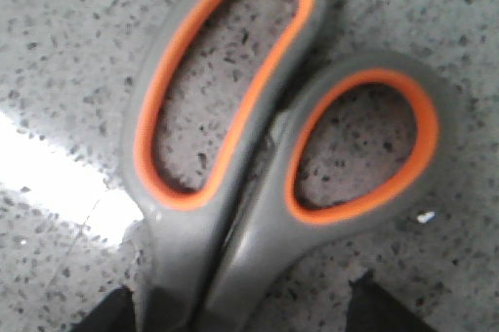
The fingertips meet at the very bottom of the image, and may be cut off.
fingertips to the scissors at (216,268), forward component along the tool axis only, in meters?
0.010 m

